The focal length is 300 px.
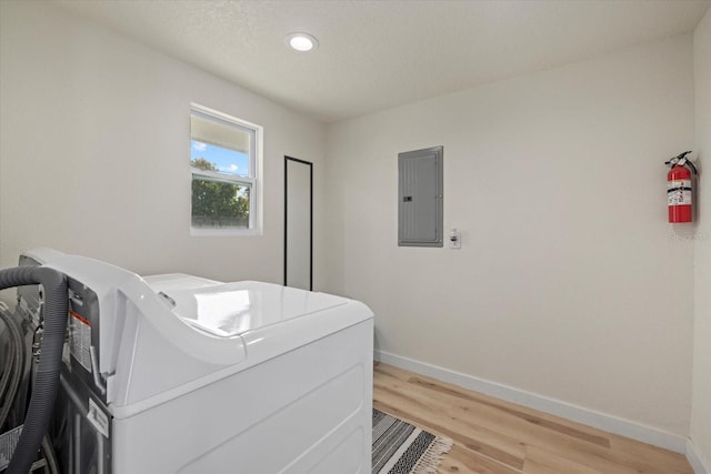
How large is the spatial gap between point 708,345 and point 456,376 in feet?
4.80

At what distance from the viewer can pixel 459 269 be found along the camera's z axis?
8.10ft

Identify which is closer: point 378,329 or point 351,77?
point 351,77

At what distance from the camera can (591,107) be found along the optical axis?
77.3 inches

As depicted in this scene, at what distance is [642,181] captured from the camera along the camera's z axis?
5.95ft

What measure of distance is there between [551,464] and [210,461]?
1.85m

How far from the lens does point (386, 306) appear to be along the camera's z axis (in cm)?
287

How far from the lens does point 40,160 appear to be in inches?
59.4

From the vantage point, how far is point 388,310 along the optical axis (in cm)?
286

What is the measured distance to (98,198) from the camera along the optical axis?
1690 millimetres

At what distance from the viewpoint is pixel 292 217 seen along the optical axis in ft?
9.52

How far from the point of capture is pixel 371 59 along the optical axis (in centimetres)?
201

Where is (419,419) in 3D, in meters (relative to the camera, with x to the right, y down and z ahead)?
(0.42, 1.21, 2.02)

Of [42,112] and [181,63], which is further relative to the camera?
[181,63]

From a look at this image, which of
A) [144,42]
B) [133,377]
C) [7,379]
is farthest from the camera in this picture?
[144,42]

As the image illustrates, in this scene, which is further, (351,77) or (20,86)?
(351,77)

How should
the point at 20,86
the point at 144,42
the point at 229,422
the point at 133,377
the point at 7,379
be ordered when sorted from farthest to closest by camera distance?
the point at 144,42
the point at 20,86
the point at 7,379
the point at 229,422
the point at 133,377

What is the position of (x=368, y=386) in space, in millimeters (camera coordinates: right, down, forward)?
(44, 513, 1042)

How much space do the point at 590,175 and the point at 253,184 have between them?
8.06ft

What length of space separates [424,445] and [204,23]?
8.78ft

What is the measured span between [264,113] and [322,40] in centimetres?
98

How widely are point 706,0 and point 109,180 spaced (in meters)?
3.19

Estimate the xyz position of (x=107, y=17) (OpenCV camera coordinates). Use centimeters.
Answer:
(-133, -118, 163)
